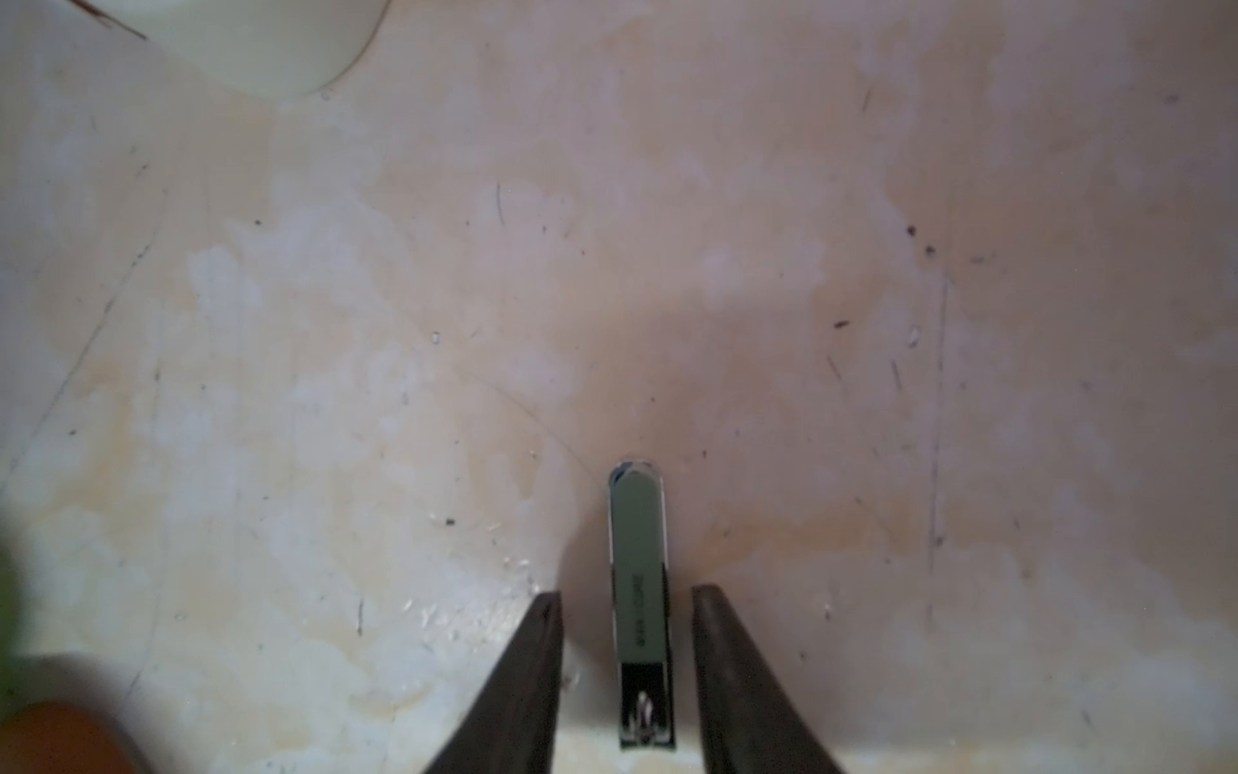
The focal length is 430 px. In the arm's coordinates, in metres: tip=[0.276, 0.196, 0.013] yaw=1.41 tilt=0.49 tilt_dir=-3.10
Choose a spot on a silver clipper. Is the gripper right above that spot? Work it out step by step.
Silver clipper: pixel (639, 602)
Going straight down, the gripper lands at: (624, 620)
Error right in the picture ≈ 0.003 m
Error up in the picture ≈ 0.005 m
Picture right, in the arm's axes = (cos(yaw), sin(yaw)) = (cos(1.41), sin(1.41)) = (0.160, 0.987)
Picture up, in the arm's axes = (-sin(yaw), cos(yaw)) = (-0.987, 0.160)
Move = error right * picture right + error up * picture up = 0.003 * (0.160, 0.987) + 0.005 * (-0.987, 0.160) = (-0.004, 0.004) m
New position = tip + move = (0.276, 0.196) + (-0.004, 0.004) = (0.272, 0.200) m
Distance to move = sqrt((-0.004)^2 + 0.004^2) = 0.006 m
Lined up (within 0.02 m)? 0.006 < 0.02, so yes
